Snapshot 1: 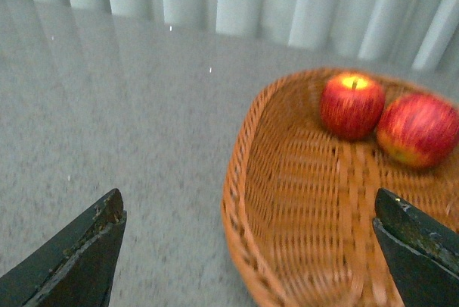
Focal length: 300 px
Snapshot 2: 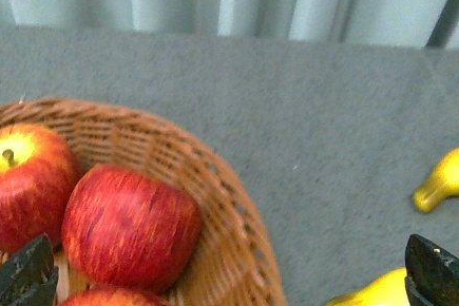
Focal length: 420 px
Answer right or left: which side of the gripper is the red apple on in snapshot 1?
right

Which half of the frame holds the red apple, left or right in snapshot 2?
left

